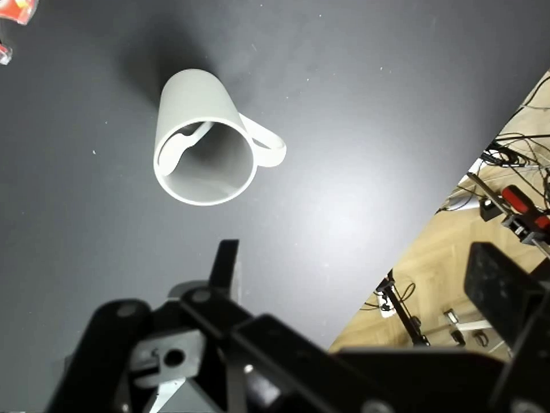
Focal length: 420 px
From the camera, the surface at column 326, row 244 is more distant than the surface at column 89, row 113 by 19.3cm.
Relative to the camera, the surface at column 386, row 252 sits at a depth of 66.0cm.
Looking through the camera, the surface at column 161, row 104 is about 39.8cm away.
